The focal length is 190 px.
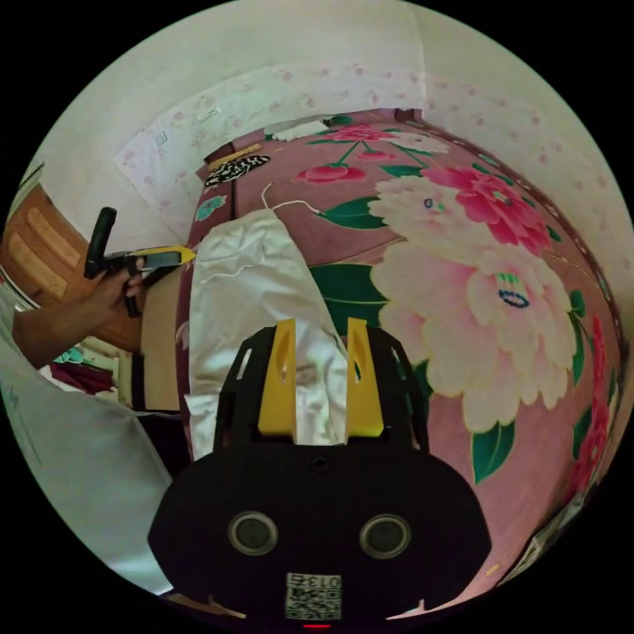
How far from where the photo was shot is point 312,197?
55.0 cm

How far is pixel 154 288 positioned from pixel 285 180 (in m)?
2.499

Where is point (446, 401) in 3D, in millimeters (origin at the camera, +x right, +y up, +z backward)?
(224, -139, -264)

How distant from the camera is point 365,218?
1.534 feet

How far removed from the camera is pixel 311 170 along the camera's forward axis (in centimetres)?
65.2

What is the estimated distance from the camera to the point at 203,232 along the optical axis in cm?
59.9

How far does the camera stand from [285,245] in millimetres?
405

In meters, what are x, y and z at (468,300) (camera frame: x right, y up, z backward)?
(0.332, 0.050, -0.330)

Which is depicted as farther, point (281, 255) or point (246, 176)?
point (246, 176)

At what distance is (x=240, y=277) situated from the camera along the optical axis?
15.41 inches

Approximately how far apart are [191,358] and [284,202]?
57.0cm

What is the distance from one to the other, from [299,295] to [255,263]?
0.497 ft

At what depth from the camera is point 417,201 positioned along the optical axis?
0.480 metres

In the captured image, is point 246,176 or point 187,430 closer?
point 187,430

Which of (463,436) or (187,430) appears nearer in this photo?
(463,436)

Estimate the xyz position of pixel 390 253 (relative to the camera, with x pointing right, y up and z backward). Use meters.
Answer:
(0.170, 0.167, -0.405)

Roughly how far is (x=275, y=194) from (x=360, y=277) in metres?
0.521

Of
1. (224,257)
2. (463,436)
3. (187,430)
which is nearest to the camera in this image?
(463,436)

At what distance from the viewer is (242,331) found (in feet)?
1.108

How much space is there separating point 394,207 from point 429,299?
1.085 feet

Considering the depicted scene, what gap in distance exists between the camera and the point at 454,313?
325mm

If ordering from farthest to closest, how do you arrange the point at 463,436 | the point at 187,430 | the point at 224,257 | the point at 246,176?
the point at 246,176, the point at 224,257, the point at 187,430, the point at 463,436

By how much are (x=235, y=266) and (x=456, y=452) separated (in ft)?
1.977
